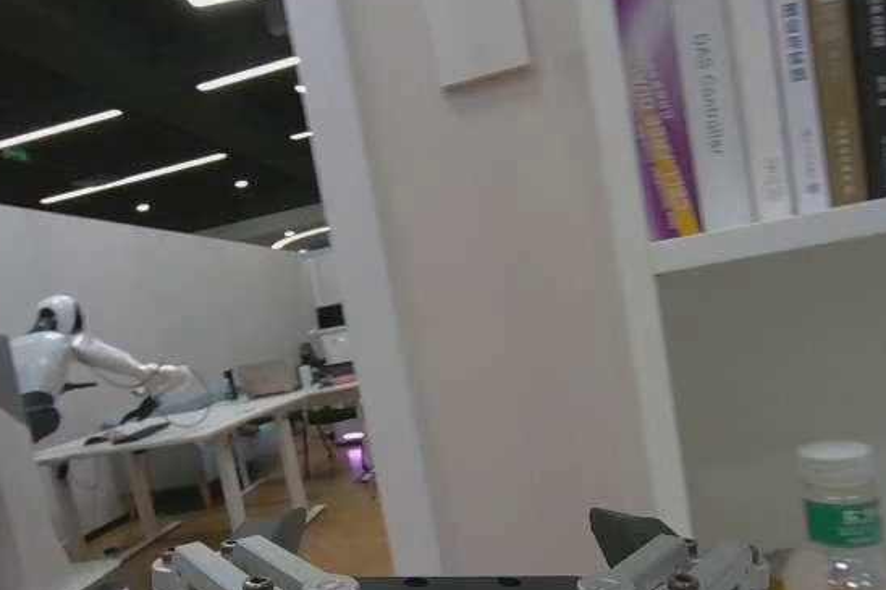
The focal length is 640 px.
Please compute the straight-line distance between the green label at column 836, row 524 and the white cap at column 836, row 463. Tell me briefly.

It comes to 3.8 centimeters.

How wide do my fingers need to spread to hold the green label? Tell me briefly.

Just about 2.6 centimeters.

